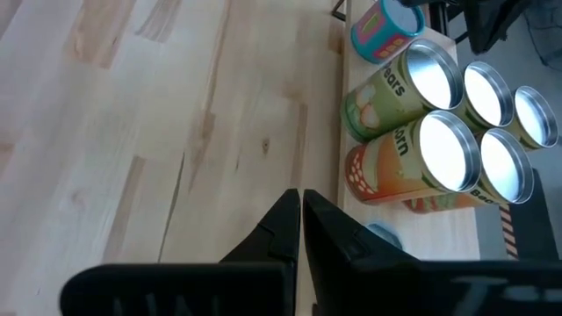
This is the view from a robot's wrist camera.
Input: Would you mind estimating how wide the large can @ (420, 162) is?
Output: 6.2 cm
